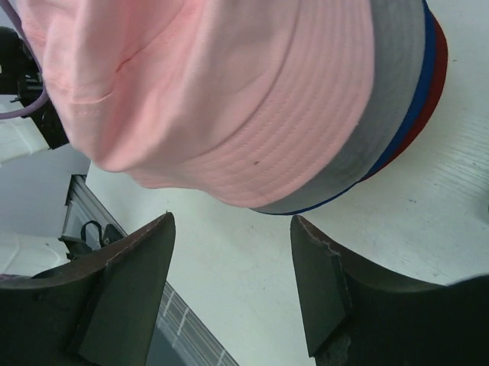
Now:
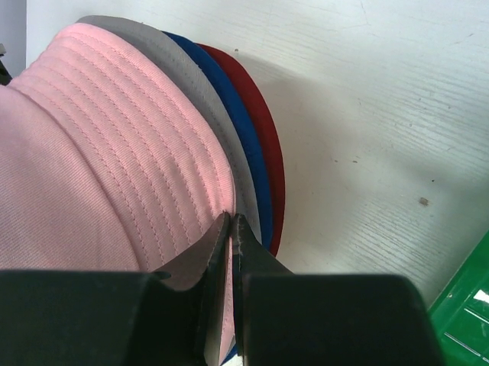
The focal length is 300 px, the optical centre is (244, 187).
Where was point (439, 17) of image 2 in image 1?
out of view
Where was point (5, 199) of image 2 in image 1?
out of view
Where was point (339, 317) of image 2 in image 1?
on the gripper
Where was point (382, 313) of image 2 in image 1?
on the gripper
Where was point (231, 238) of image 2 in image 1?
on the gripper
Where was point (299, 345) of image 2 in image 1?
on the gripper
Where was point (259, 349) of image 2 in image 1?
on the gripper
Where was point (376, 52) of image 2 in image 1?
out of view
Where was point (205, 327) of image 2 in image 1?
on the gripper
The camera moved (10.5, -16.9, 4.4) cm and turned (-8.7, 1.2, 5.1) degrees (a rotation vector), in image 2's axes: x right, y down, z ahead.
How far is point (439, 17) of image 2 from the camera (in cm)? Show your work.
Same point in image 1: out of view, so can't triangulate
Depth by eye ≈ 18.9 cm
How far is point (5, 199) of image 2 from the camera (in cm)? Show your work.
Same point in image 1: out of view, so can't triangulate
Depth by eye ≈ 12.1 cm
